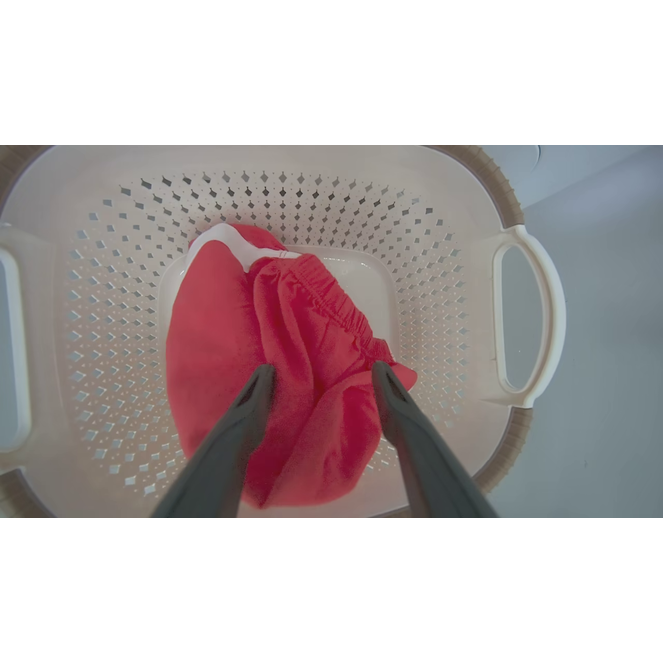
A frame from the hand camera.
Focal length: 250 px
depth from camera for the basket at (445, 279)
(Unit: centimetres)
17.3 cm from the camera.
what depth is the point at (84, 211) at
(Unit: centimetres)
16.0 cm.
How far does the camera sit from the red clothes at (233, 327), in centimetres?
Close to 12.3 cm.
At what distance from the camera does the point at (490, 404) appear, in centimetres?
14.7 cm from the camera.
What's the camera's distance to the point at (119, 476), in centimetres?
Close to 16.3 cm.
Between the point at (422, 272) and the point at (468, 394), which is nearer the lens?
Pretty sure it's the point at (468, 394).
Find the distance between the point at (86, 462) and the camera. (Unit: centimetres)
Close to 15.9 cm.
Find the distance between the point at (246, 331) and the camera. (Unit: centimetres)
Somewhere near 12.2 cm.
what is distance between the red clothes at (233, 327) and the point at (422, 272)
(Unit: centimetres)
Somewhere around 14.1 cm.
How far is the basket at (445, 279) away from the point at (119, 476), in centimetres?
Close to 26.1 cm.
